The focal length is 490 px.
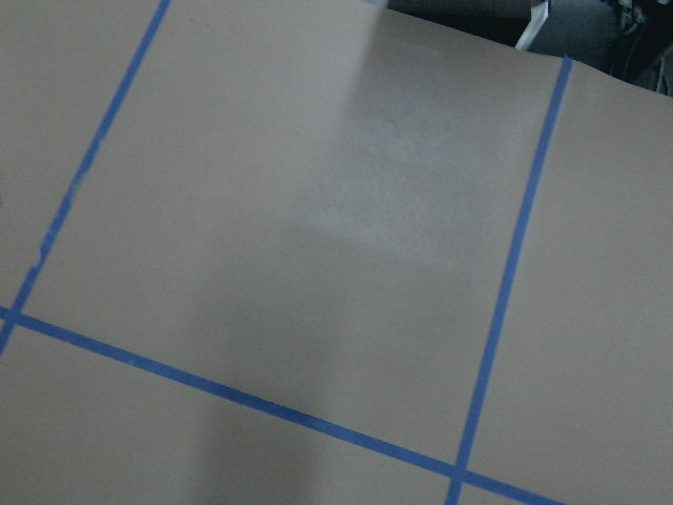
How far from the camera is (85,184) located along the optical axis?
456mm

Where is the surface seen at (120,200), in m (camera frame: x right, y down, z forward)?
(-0.202, -0.047, 0.453)

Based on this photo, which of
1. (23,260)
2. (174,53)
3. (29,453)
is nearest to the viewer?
(29,453)

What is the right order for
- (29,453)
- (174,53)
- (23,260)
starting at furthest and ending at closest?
(174,53)
(23,260)
(29,453)

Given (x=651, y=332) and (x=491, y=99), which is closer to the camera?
(x=651, y=332)

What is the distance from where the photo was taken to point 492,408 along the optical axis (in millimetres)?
412

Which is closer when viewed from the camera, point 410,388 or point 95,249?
point 410,388

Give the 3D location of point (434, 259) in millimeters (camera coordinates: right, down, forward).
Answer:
(88, 8, 441)

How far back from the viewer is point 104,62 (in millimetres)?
486

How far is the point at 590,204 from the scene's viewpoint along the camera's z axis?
1.485 feet

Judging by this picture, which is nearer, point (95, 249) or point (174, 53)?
point (95, 249)

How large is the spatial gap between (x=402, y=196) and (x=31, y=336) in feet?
1.16

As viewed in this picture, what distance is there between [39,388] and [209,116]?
0.29 meters

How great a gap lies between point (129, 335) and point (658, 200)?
0.50m

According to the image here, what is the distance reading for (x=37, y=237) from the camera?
445mm

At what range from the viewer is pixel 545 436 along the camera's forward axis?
1.335 ft

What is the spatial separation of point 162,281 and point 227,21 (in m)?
0.27

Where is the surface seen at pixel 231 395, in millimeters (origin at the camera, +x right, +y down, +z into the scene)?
(-90, 123, 414)

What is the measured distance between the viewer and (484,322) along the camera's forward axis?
42.8cm

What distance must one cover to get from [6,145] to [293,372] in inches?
13.84

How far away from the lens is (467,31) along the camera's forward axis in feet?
1.62

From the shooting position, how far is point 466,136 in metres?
0.47

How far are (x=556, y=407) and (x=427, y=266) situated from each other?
0.527 ft
